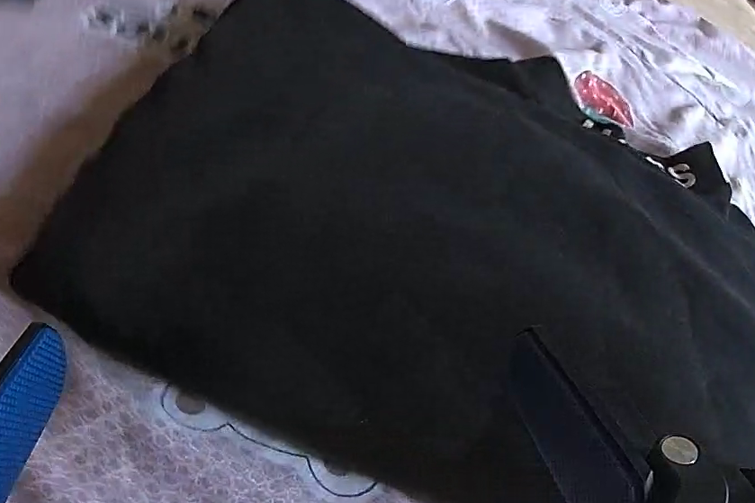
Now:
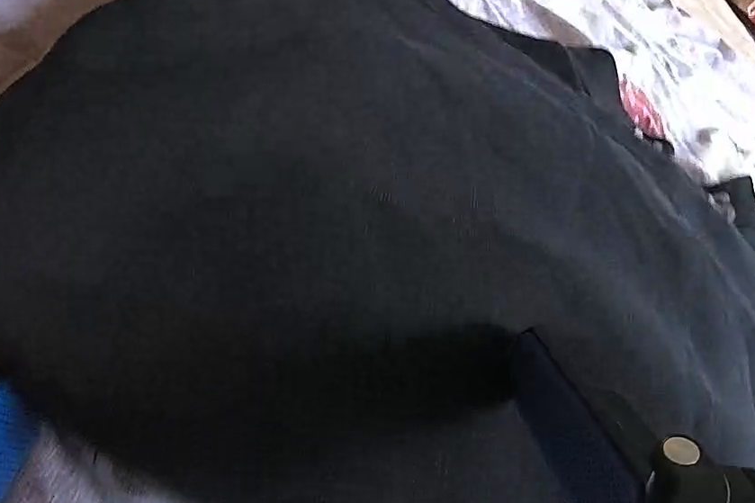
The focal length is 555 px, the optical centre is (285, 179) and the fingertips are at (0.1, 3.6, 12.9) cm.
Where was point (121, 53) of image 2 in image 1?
[158, 133]
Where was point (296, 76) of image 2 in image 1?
[282, 131]
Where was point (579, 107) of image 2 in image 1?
[522, 115]
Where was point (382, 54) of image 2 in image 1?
[353, 105]
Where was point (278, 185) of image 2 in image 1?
[289, 223]
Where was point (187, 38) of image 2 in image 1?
[204, 116]
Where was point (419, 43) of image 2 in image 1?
[382, 89]
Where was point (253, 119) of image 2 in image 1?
[263, 174]
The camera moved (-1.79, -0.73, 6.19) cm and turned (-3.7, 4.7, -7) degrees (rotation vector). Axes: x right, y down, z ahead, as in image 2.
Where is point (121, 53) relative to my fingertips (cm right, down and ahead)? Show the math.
Same point in image 1: (158, 133)
Lens distortion: too large to triangulate
Depth ≈ 12.0 cm
Right of the camera ≈ -3.8 cm
Down from the camera ≈ -2.9 cm
Offset = (right, down, depth) - fingertips = (-3.8, -2.9, 12.0) - (0.1, 3.6, 12.9) = (-3.9, -6.5, -0.9) cm
Between the fingers? no
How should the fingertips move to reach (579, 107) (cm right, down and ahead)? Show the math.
Same point in image 1: (522, 115)
Lens distortion: too large to triangulate
Depth ≈ 19.0 cm
Right of the camera ≈ 11.2 cm
Down from the camera ≈ -2.8 cm
Offset = (right, down, depth) - fingertips = (11.2, -2.8, 19.0) - (0.1, 3.6, 12.9) = (11.1, -6.4, 6.1) cm
Between the fingers? no
